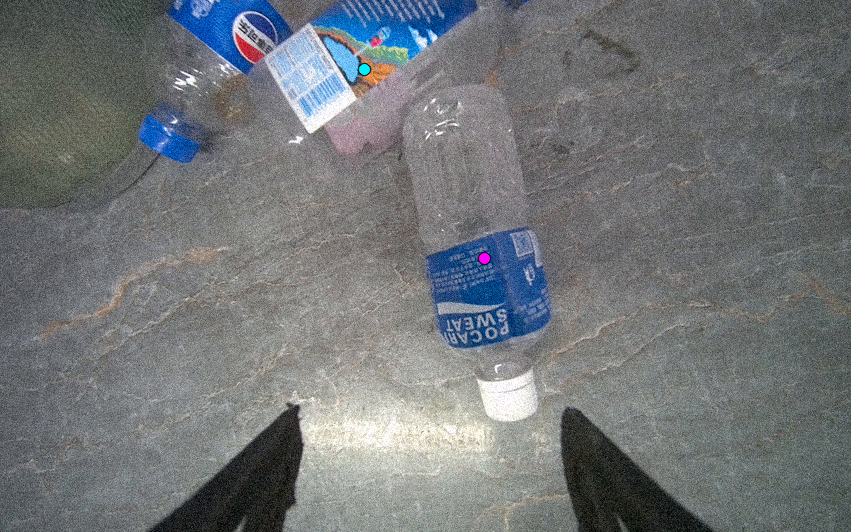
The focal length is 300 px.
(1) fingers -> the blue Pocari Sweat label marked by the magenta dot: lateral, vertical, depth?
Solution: Right: 1.1 in, up: 0.9 in, forward: 2.5 in.
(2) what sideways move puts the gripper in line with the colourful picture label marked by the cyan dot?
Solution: Left: 1.2 in.
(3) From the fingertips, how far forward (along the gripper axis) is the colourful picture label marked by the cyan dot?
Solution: 4.3 in.
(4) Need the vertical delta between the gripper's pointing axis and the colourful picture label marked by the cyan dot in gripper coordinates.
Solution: Up: 3.9 in.
